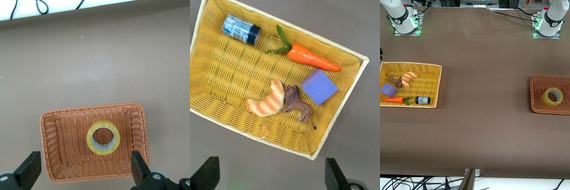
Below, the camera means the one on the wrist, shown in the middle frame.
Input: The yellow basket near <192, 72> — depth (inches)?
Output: I'd estimate 17.6 in.
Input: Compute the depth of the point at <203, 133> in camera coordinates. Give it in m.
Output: I'd say 0.541 m.
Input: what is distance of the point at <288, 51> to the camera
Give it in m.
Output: Roughly 0.461 m.
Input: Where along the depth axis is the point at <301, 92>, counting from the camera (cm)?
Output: 48.9 cm, roughly.
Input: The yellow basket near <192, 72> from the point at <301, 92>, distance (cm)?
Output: Roughly 28.3 cm.
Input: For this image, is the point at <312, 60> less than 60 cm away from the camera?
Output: Yes.
